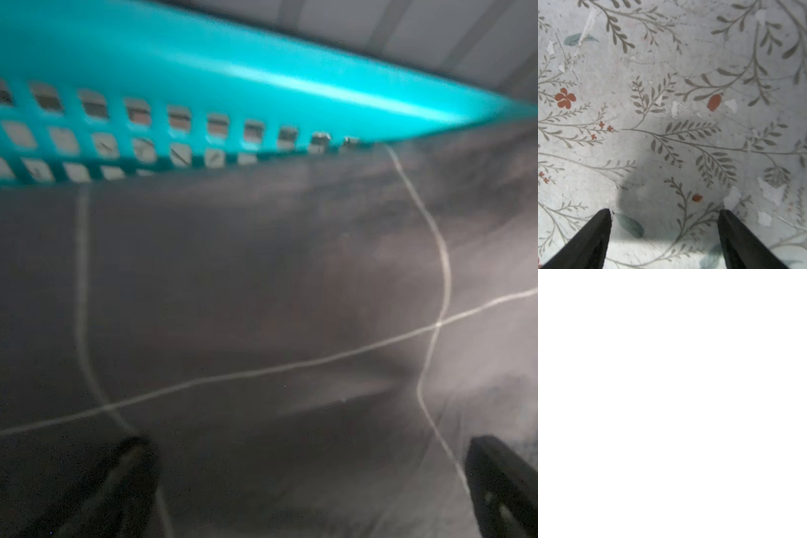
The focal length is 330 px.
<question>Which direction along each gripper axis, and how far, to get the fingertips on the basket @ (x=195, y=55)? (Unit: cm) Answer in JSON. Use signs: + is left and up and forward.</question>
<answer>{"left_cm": 2.7, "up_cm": 9.4, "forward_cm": 2.9}</answer>
